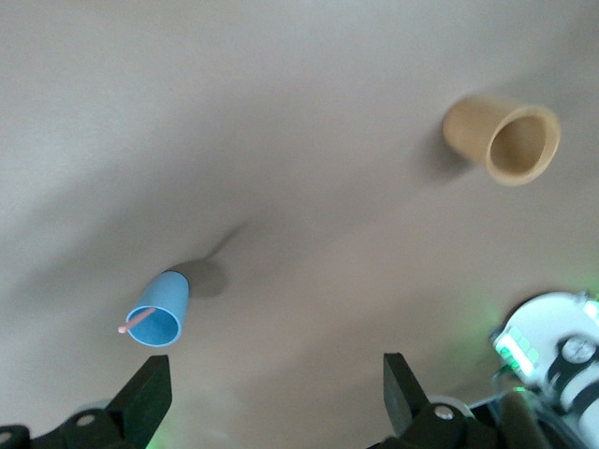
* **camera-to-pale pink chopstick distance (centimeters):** 50
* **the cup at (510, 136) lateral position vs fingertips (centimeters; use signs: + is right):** +28
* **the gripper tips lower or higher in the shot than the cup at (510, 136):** lower
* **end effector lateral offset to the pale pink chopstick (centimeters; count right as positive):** -22
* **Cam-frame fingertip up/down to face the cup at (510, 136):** up
